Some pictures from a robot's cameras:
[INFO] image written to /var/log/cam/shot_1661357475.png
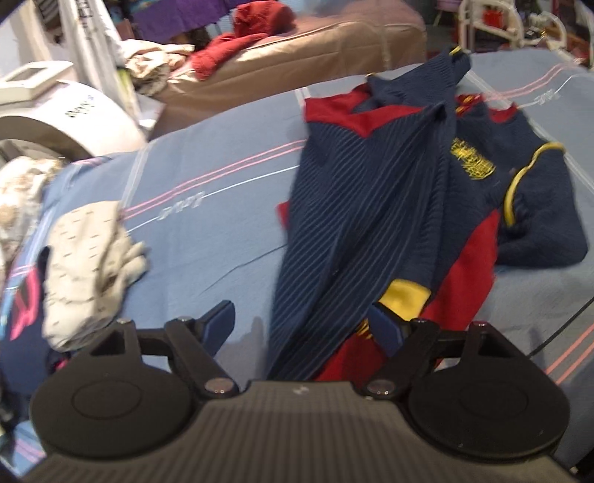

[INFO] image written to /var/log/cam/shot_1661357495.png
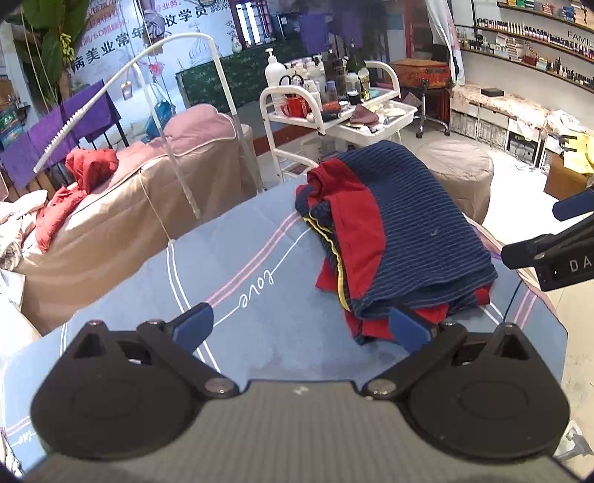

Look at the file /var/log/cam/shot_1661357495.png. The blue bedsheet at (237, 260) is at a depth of forty-four centimetres.
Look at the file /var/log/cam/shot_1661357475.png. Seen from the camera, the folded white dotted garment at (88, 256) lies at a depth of twenty-four centimetres.
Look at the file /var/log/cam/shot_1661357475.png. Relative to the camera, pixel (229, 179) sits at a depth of thirty-four centimetres.
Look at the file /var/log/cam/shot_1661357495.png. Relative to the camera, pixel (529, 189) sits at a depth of one hundred thirty-eight centimetres.
